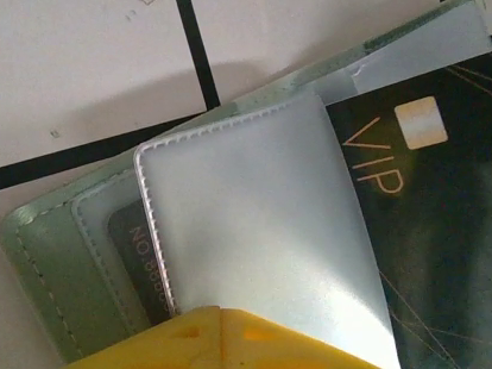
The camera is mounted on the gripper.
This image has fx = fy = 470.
- How far to the left or right of where the gripper is pointing is the card holder @ x=50, y=255? Tell me briefly.
- Should be 31 mm to the left.
- Check the distance from my fingertips to the black VIP credit card @ x=460, y=219. Tell me briefly.
- 59 mm.
- In the camera on the hand, the card holder @ x=50, y=255 is how much up or down from the gripper center line? Tell me briefly.
- Move 18 mm up.
- Range to the card holder @ x=50, y=255? Tell me briefly.
- That's 87 mm.
